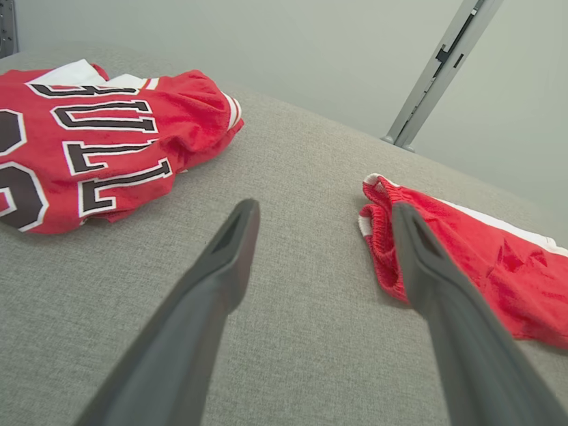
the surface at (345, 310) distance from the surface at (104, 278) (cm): 16.2
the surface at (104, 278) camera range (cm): 21.3
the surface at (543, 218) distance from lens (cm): 49.7
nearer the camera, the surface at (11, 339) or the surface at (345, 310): surface at (11, 339)
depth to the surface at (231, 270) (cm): 8.1
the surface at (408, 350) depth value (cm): 24.3
